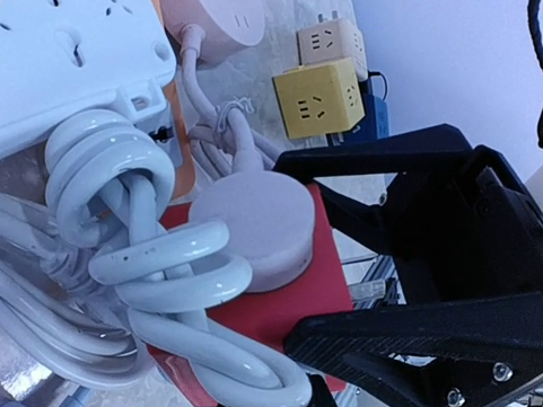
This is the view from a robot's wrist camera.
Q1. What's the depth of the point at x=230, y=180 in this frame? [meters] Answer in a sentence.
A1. Its depth is about 0.120 metres.

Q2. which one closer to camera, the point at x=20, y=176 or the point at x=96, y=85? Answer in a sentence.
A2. The nearer one is the point at x=96, y=85.

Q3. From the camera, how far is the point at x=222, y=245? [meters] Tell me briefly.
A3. 0.083 metres.

